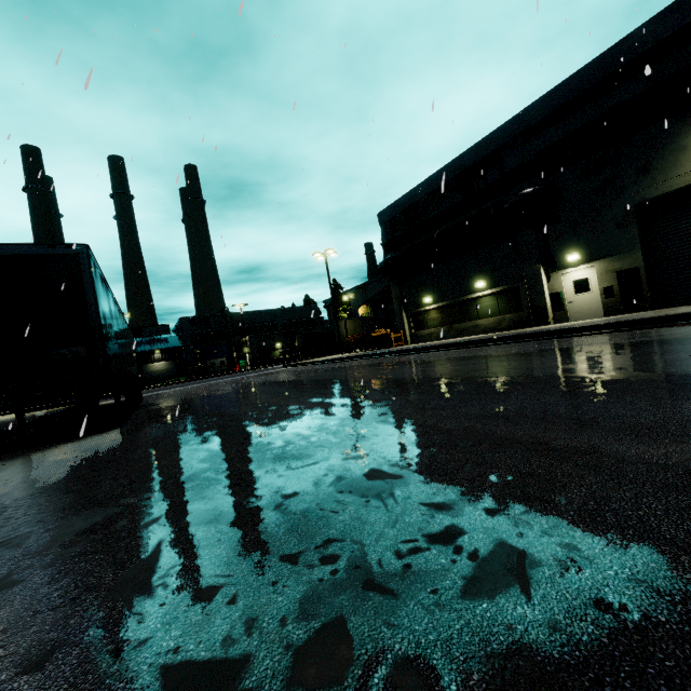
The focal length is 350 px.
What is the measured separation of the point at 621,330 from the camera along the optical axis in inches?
383

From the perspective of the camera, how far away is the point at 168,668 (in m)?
1.07

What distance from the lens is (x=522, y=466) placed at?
2080mm

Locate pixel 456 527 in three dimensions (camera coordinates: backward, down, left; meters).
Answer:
(-1.57, 0.83, -0.50)

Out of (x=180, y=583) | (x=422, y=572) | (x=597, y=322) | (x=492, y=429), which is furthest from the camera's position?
(x=597, y=322)

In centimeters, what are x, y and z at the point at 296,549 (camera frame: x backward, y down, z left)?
(-162, 95, 23)

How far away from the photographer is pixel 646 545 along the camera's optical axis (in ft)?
4.09

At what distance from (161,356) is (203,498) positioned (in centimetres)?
6579

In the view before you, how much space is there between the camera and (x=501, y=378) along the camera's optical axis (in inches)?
213

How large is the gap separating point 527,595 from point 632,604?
11.0 inches

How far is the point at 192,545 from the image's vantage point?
71.5 inches

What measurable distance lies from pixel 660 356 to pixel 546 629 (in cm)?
557

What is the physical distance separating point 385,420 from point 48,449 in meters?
6.28

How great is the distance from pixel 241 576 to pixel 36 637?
0.76 m

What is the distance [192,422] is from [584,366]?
6643 mm

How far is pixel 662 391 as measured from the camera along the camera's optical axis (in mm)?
3168

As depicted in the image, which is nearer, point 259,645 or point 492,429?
point 259,645

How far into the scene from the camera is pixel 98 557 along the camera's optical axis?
6.11ft

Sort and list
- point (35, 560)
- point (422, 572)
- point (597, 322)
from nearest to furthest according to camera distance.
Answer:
1. point (422, 572)
2. point (35, 560)
3. point (597, 322)

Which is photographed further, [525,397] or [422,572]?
[525,397]

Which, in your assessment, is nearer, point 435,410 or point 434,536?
point 434,536

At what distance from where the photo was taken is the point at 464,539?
147 centimetres

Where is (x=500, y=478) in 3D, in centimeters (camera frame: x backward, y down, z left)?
(-197, 76, -89)
